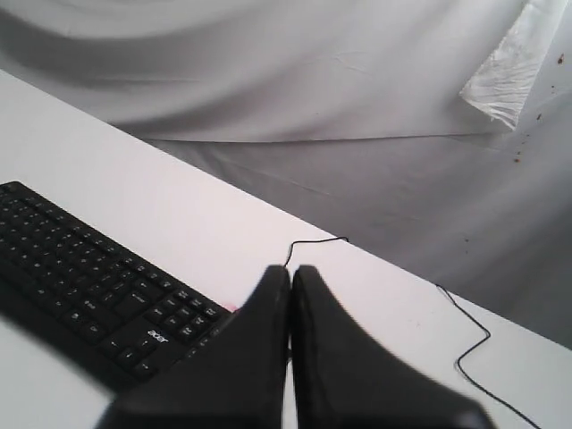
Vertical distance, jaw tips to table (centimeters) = 27
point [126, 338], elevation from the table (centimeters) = 2
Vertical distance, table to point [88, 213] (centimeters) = 0
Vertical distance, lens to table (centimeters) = 35
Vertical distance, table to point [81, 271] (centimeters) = 2
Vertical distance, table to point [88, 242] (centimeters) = 2
